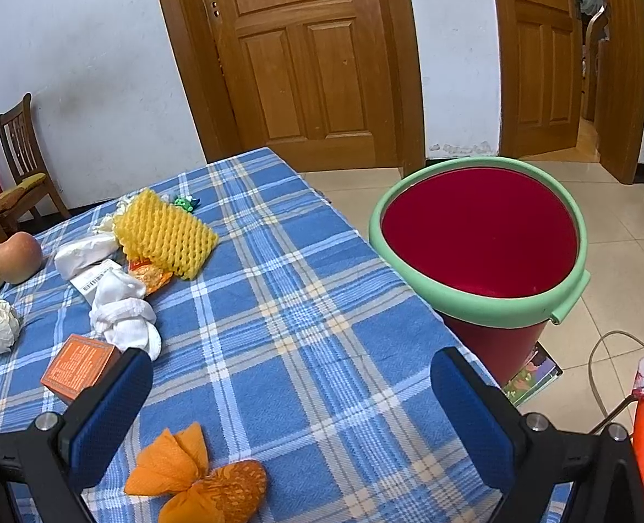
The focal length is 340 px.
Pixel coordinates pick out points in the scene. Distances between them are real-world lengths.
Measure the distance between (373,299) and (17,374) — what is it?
32.5 cm

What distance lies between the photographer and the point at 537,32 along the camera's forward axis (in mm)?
1167

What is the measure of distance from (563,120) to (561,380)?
164.9 centimetres

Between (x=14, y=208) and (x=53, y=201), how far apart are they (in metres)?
0.304

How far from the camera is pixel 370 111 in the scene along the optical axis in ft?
4.823

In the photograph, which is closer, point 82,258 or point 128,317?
point 128,317

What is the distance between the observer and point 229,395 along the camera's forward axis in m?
0.188

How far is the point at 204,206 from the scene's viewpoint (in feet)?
1.288

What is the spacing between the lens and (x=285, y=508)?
13.2cm

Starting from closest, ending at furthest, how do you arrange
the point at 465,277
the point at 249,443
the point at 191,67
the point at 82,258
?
the point at 249,443 < the point at 82,258 < the point at 465,277 < the point at 191,67

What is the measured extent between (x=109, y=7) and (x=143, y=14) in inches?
7.81

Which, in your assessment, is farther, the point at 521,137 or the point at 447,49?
the point at 521,137

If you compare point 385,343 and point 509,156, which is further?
point 509,156

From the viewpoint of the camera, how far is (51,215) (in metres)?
1.649

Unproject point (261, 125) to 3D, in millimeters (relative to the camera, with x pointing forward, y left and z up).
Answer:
(1574, 295, 680)

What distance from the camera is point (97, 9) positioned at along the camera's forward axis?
944 mm

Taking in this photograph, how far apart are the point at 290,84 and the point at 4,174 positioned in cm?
190.3

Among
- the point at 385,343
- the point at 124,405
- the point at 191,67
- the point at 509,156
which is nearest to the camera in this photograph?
the point at 124,405

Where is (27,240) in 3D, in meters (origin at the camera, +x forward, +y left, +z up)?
(0.314, 0.379, 0.025)

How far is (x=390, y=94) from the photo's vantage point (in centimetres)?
140.1

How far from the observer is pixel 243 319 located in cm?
23.7

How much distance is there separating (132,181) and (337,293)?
67.17 inches

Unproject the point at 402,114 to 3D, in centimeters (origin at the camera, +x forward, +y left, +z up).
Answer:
(126.2, -33.9, 59.6)
